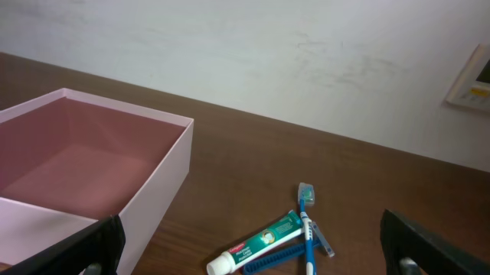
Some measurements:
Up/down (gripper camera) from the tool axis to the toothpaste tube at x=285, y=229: Down
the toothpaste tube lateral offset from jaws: Right by 5.1 cm
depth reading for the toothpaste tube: 30.7 cm
